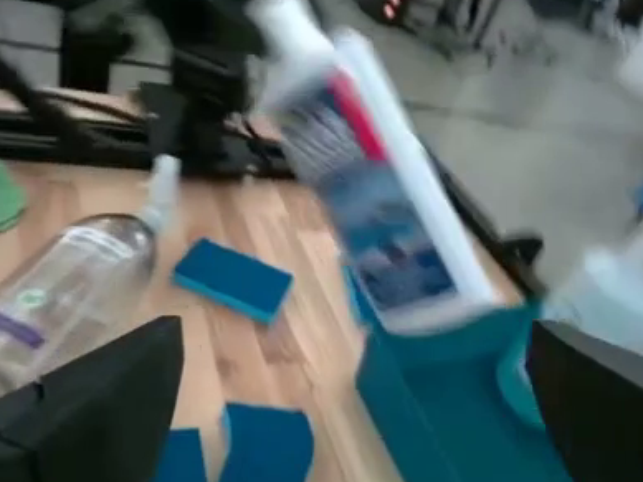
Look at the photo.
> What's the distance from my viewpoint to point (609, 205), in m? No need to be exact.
3.36
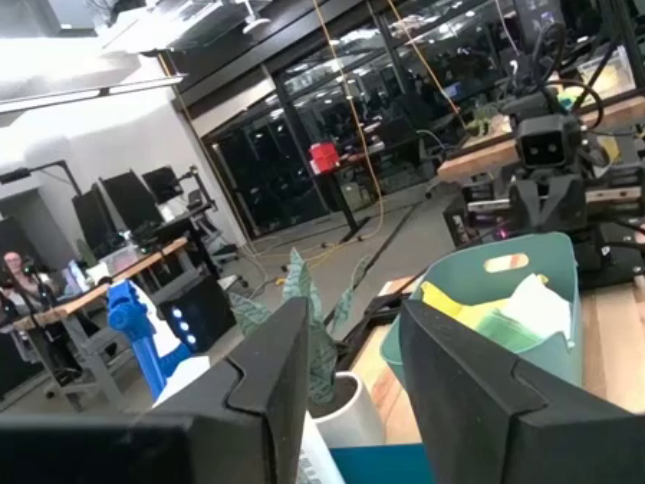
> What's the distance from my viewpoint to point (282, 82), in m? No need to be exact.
5.12
